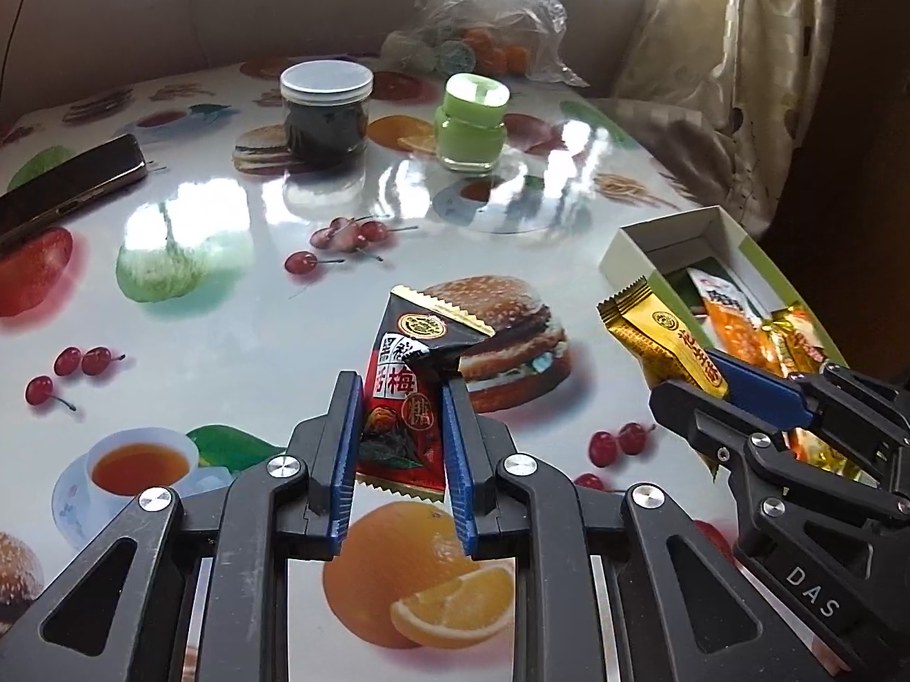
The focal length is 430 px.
Operator: To nest the phone @ x=61, y=191 onto the white lid @ x=326, y=81, which horizontal direction must the phone @ x=61, y=191 move as the camera sees it: right or left?
Robot: Right.
Operator: Which side of the green jar @ x=472, y=122 is the inner side, facing the white lid @ x=326, y=81, in the image, left or right?
Robot: Left.
Operator: If someone viewed this photo upside down, would the phone @ x=61, y=191 look higher than the white lid @ x=326, y=81 to them?
Robot: Yes.
